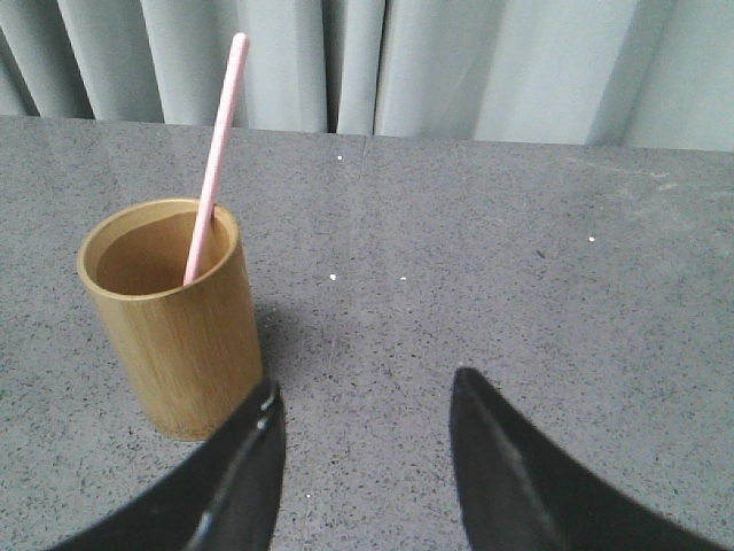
Operator: what depth is the spot at (645, 445) at
Use inches. Digits only.
Robot: 14.0
Operator: Work out how far the spot at (122, 87) is from the camera's viewpoint. Use inches. Digits only.
Robot: 25.7
Operator: What's the depth of the spot at (132, 95) in this frame, in inches? Digits only.
Robot: 26.1
Operator: Along the camera's depth axis, how much farther is the spot at (702, 110) than the spot at (63, 480), in inches? Digits only.
Robot: 11.1
